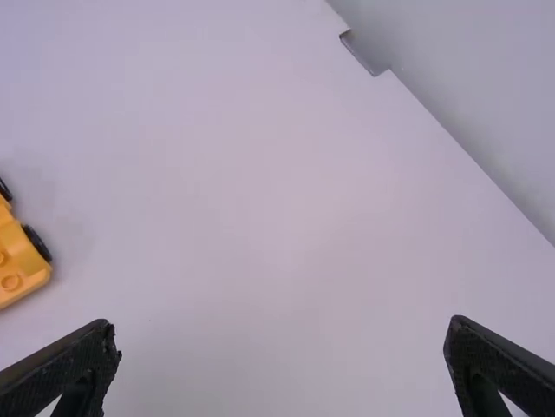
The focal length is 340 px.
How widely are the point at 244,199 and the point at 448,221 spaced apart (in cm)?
21.3

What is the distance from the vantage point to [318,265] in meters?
0.279

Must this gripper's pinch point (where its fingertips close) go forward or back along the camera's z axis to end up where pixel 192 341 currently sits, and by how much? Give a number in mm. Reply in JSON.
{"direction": "forward", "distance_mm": 134}

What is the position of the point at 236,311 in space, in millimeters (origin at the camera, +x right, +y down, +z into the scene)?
(-30, 71, 245)

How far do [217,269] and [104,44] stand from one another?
0.700 feet

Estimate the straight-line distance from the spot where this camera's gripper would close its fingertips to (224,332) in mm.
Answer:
156

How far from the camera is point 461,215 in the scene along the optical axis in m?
0.355

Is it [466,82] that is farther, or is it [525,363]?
[466,82]

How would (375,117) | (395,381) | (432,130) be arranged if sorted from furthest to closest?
(432,130) > (375,117) > (395,381)

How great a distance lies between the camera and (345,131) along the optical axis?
34.2 centimetres

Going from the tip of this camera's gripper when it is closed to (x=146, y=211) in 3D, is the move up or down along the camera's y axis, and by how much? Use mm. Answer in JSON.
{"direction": "up", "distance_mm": 36}

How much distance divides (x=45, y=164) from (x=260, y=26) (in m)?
0.247

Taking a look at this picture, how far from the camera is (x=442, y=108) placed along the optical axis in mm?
409

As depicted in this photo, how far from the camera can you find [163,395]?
213mm

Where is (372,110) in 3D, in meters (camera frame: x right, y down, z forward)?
(0.101, -0.110, 0.366)

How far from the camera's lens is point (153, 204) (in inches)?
9.94

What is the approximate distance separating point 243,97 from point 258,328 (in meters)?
0.203

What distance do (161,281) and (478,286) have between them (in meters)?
0.292

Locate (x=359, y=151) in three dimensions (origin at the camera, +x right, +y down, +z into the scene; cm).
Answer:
(8.0, -6.1, 33.9)

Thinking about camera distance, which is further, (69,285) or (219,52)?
(219,52)

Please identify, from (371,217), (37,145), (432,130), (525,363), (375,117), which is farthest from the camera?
(432,130)

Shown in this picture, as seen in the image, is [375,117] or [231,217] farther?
[375,117]

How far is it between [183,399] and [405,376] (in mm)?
172

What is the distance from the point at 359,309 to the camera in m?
0.278

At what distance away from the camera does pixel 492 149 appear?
39.7 centimetres

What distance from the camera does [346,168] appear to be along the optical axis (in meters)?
0.325

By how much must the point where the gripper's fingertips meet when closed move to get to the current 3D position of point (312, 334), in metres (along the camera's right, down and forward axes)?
(0.025, 0.058, 0.163)
